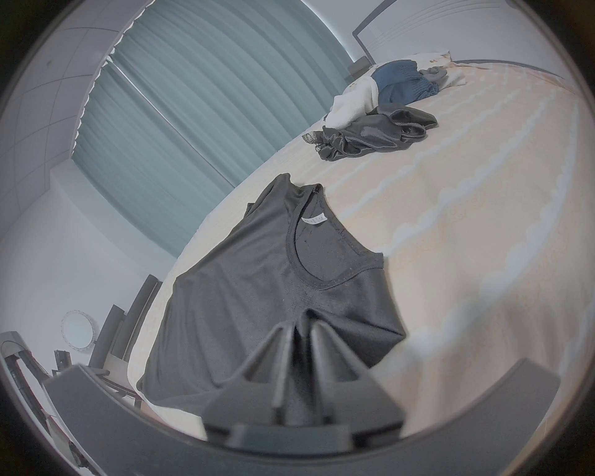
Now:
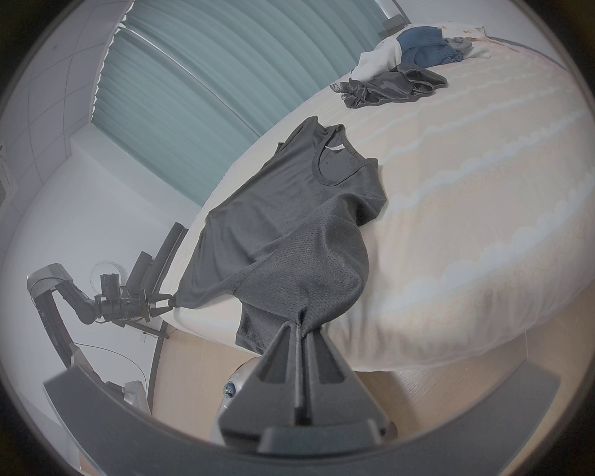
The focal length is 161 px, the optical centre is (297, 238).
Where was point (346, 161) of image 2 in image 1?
[332, 243]
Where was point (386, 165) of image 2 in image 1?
[394, 258]
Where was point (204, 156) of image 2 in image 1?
[179, 207]
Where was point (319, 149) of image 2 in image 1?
[293, 218]
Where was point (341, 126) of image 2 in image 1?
[319, 187]
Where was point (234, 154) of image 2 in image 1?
[210, 205]
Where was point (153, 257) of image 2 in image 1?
[126, 311]
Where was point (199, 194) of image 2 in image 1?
[175, 246]
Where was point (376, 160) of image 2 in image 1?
[379, 252]
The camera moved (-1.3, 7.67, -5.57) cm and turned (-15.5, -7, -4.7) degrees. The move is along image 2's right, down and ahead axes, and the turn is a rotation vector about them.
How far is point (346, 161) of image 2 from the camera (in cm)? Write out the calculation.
Same point in image 1: (332, 243)
Lens distortion: too large to triangulate
Estimated depth ≈ 21.5 cm
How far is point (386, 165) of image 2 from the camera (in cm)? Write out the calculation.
Same point in image 1: (394, 258)
Lens distortion: too large to triangulate
Estimated depth ≈ 16.2 cm
